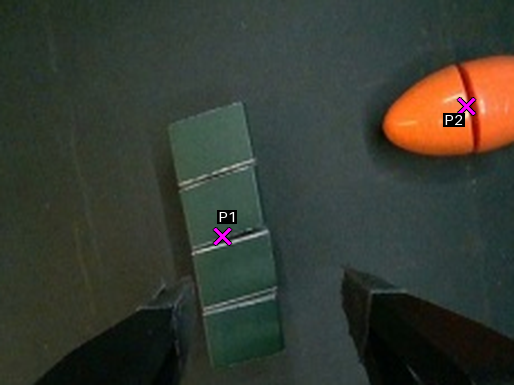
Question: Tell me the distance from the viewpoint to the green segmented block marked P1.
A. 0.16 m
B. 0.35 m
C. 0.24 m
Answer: A.

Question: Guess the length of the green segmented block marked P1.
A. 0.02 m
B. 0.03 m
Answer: B.

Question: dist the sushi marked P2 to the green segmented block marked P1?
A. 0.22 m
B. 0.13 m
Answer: B.

